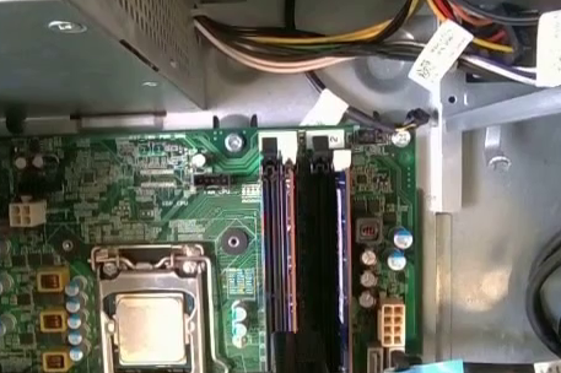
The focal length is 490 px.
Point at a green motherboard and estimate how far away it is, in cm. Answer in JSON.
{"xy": [9, 269], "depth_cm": 21.9}
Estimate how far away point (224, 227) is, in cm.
21.5
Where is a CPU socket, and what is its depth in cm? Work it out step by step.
Location: (154, 287)
Opposite edges: (101, 321), (206, 310)
Size in the image = sqrt((206 - 101)^2 + (321 - 310)^2) = 106 px
Actual size: about 4.7 cm
Distance from the camera = focal length * actual size / size in the image = 490 * 4.7 / 106 = 21.7 cm
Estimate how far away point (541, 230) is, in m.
0.23
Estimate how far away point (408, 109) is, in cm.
21.7
